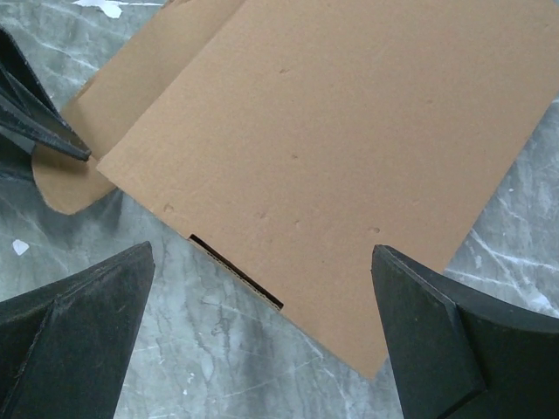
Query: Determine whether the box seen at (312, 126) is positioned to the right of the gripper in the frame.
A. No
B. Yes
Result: B
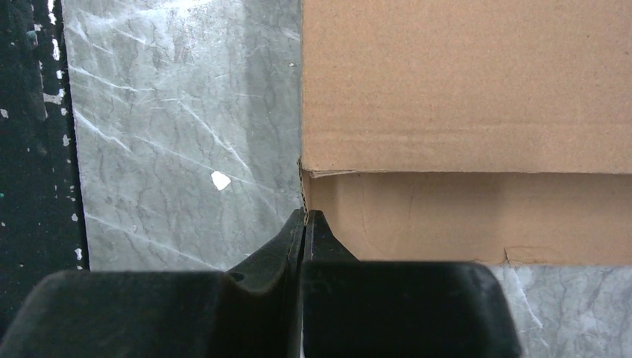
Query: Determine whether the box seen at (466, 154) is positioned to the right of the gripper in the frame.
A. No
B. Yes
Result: B
